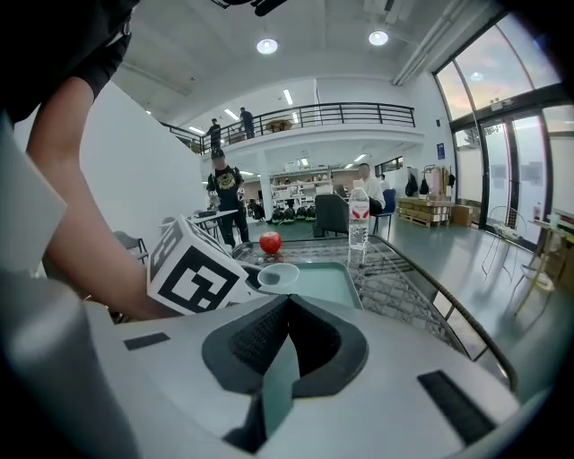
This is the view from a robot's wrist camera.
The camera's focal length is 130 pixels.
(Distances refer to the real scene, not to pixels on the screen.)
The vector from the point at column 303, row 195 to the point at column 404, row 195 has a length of 11.3 feet.
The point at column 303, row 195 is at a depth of 12.6 feet.
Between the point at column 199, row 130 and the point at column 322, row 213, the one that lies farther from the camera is the point at column 199, row 130.
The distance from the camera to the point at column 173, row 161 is 6.0 feet.
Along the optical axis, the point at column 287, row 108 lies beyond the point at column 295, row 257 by 9.6 feet.
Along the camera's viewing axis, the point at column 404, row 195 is 11.9 feet out.
